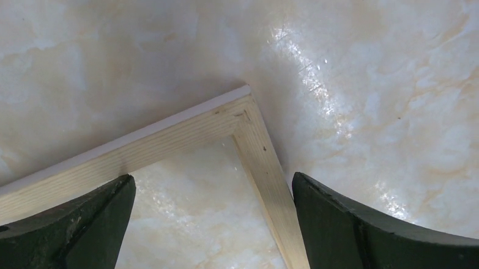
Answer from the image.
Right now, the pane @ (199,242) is 6.2 cm from the gripper tips.
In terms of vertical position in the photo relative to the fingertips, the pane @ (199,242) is further down.
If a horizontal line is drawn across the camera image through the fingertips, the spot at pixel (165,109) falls above it.
